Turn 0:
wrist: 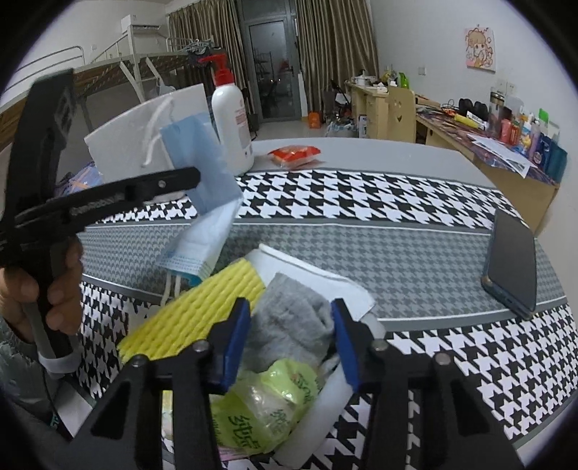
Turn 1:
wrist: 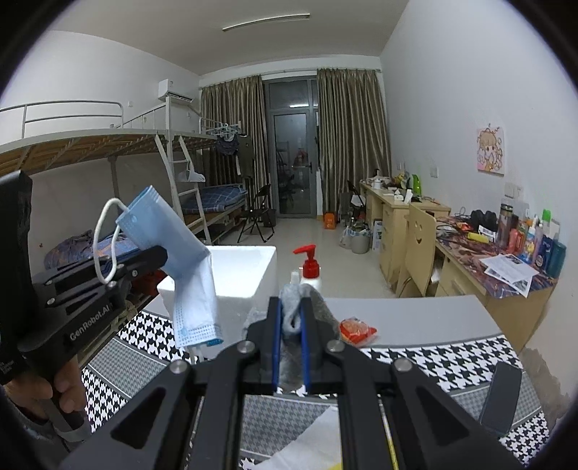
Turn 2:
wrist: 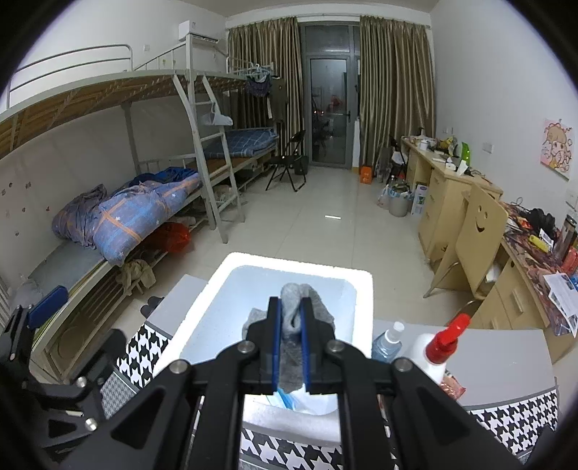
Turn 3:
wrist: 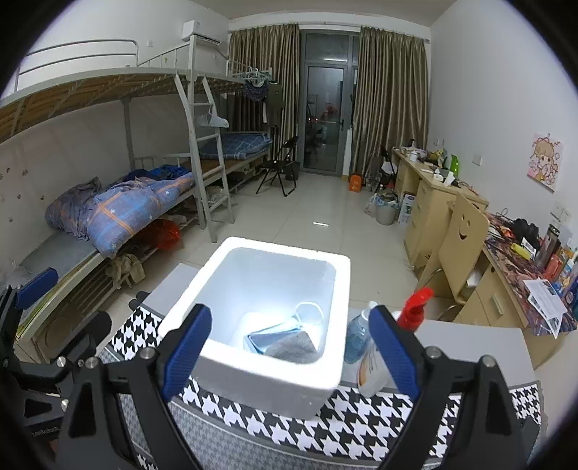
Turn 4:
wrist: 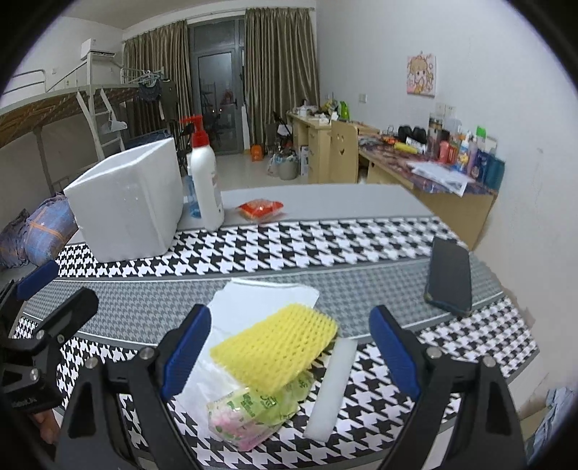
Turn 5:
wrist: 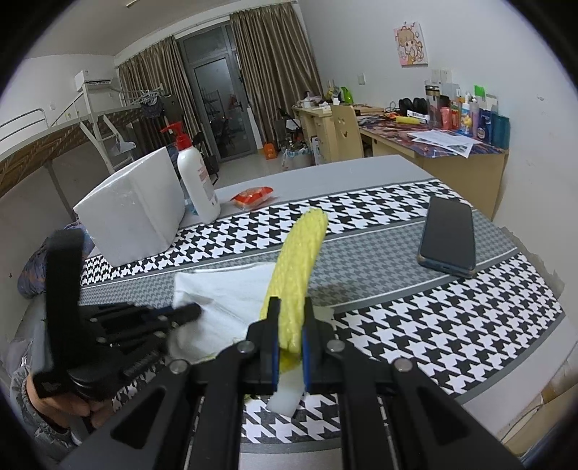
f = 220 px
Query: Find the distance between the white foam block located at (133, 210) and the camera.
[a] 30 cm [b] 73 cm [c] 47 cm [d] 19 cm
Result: a
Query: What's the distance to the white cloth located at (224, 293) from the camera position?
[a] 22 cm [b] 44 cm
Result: a
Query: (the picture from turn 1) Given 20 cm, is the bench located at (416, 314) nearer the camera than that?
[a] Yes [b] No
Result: b
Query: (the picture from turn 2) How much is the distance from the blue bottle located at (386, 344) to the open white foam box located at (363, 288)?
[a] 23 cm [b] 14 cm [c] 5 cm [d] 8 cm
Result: d
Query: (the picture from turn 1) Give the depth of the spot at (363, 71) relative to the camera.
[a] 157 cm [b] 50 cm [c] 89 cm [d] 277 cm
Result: d
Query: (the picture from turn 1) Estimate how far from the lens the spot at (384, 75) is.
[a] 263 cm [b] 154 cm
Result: a
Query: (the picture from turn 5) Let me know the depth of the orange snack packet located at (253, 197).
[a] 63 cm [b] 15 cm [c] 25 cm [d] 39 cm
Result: d
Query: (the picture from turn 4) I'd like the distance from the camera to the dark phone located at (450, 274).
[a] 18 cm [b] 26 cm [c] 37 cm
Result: b
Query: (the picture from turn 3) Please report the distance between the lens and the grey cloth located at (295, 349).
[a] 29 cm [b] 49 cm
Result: a
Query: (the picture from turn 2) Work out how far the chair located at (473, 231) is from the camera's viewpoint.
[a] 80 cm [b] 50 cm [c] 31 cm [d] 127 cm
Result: a
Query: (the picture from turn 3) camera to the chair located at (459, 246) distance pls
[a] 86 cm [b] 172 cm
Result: a
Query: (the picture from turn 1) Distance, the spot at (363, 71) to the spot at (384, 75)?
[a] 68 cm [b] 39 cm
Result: b
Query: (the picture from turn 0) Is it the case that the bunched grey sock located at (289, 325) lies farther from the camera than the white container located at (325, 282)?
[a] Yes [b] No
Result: b
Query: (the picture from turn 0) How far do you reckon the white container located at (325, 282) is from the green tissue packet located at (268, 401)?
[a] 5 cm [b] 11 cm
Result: b
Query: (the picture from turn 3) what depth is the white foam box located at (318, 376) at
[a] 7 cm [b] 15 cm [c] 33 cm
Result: b
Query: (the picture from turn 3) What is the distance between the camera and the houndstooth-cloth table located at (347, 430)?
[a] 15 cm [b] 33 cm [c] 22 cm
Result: c
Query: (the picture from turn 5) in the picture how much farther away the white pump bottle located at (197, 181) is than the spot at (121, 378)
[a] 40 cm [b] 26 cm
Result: b
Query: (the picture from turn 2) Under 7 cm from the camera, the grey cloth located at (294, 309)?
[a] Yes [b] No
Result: b
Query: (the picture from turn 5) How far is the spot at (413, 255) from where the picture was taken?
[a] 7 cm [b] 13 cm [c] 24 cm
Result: c
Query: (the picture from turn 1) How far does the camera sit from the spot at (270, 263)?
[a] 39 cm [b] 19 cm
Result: a
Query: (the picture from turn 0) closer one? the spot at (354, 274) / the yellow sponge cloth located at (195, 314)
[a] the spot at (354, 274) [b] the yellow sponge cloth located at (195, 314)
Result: b
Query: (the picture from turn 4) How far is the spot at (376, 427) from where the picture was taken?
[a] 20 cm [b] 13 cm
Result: b
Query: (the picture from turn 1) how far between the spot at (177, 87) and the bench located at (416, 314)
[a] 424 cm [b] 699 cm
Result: a
